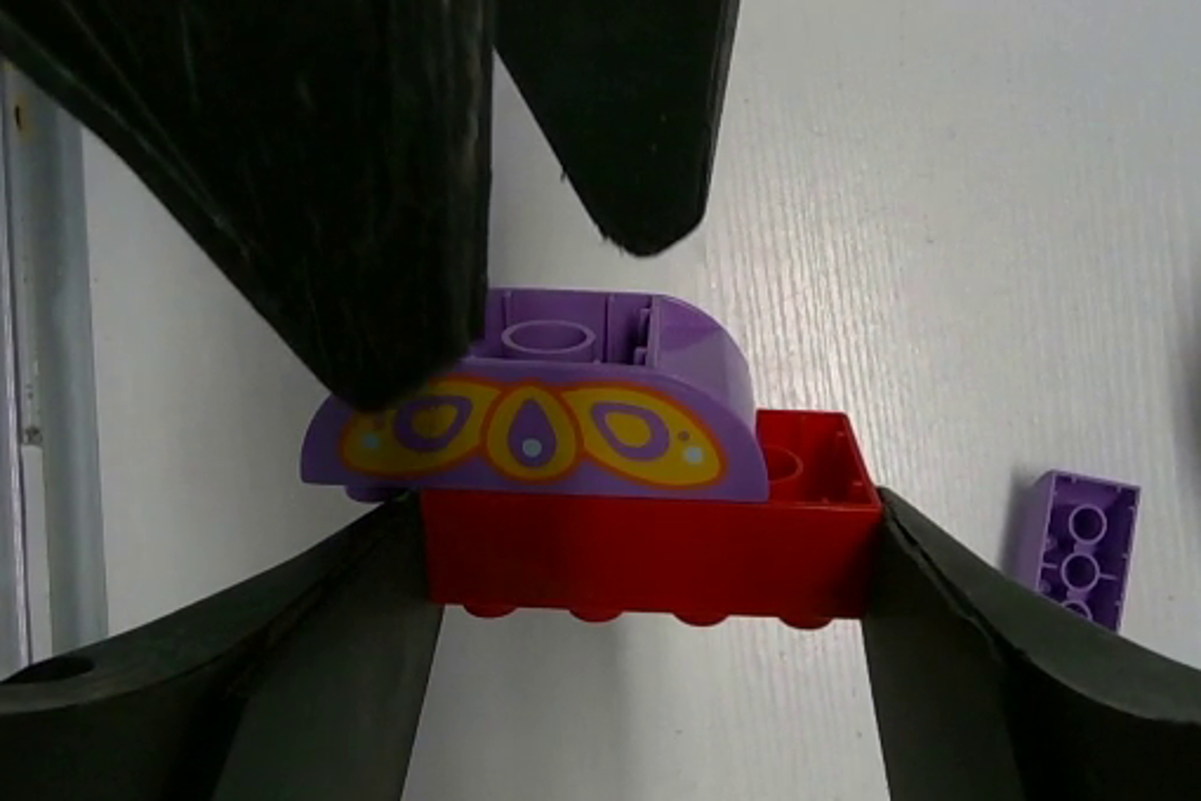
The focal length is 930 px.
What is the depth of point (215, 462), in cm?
30.9
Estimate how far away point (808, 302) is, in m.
0.327
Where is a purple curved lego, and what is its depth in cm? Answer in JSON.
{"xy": [540, 422], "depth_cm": 12.1}
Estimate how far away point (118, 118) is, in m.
0.071
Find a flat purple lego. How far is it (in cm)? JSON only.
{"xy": [1075, 545], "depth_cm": 30.7}
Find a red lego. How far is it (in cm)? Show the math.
Position in the image: (648, 528)
Edges: (425, 519), (879, 519)
Span in pixels = 879 − 425 = 454 px
Physical span ≈ 6.4 cm
Depth = focal length × physical span ÷ span in pixels = 930 × 6.4 ÷ 454 = 13.1 cm
